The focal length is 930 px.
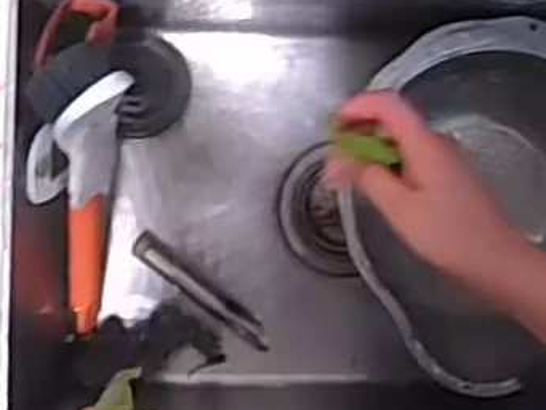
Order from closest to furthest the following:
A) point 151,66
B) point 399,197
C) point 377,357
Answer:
point 399,197, point 151,66, point 377,357

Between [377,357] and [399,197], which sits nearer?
[399,197]

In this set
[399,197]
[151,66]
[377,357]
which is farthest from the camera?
[377,357]

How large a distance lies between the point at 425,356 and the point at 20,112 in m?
0.309

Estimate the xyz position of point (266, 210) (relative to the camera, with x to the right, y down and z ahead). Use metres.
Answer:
(-0.005, 0.004, 0.761)

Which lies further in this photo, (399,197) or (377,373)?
(377,373)

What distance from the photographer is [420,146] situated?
20.99 inches

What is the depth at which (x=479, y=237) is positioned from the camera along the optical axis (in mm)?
519

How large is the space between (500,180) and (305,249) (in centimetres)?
16.8

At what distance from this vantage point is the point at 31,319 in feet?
2.281

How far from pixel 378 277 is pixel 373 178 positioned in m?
0.120

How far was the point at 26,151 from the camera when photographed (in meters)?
0.583

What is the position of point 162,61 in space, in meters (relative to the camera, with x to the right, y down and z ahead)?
(-0.084, -0.109, 0.705)

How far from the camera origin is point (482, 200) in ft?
1.717

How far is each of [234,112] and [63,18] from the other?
7.46 inches

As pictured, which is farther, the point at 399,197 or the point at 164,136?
the point at 164,136

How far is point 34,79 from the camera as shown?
572 mm

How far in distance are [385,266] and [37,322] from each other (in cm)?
26.0

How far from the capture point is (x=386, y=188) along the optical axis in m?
0.539

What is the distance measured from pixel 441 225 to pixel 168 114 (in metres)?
0.280

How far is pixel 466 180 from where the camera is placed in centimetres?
52.9

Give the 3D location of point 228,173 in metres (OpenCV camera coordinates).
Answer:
(-0.036, -0.026, 0.753)

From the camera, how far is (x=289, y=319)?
773mm
